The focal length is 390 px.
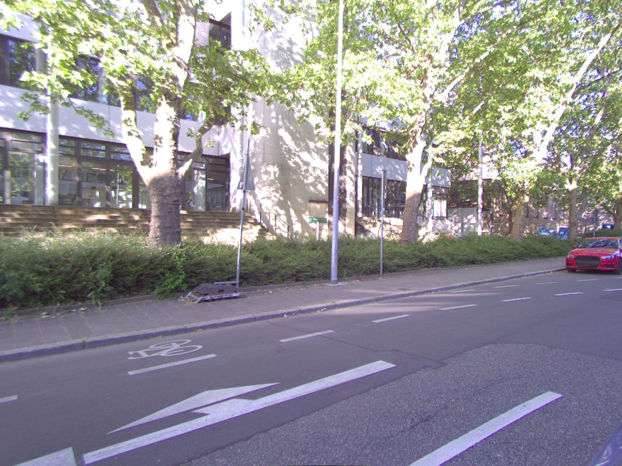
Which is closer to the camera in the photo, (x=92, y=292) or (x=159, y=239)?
(x=92, y=292)

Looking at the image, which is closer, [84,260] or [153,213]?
[84,260]

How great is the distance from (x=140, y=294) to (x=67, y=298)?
1191 millimetres

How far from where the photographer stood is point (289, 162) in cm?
1945

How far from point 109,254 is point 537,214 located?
6086 cm

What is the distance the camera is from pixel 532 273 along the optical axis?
1410cm

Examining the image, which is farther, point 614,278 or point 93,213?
point 93,213

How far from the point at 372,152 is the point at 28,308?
87.4 ft

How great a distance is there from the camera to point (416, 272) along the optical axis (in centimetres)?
1276

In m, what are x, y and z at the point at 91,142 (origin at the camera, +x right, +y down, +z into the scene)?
(-12.46, -4.95, 22.41)

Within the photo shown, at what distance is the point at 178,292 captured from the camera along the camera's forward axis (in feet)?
26.6

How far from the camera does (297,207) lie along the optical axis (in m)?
19.8

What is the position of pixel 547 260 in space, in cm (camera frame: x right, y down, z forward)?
(1136, 128, 1811)

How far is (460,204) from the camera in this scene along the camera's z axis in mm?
45993

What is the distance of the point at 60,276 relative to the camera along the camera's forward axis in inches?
275

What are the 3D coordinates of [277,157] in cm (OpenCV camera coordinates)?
(-165, -360, 1918)

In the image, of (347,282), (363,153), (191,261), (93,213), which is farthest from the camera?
(363,153)

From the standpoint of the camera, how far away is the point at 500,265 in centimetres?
1580

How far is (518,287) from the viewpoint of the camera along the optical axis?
34.3 ft

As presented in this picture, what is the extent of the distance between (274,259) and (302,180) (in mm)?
10335

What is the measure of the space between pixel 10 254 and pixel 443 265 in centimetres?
1258

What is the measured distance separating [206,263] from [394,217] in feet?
62.1

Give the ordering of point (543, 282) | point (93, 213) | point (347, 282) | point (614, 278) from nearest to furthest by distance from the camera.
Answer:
point (347, 282) → point (543, 282) → point (614, 278) → point (93, 213)
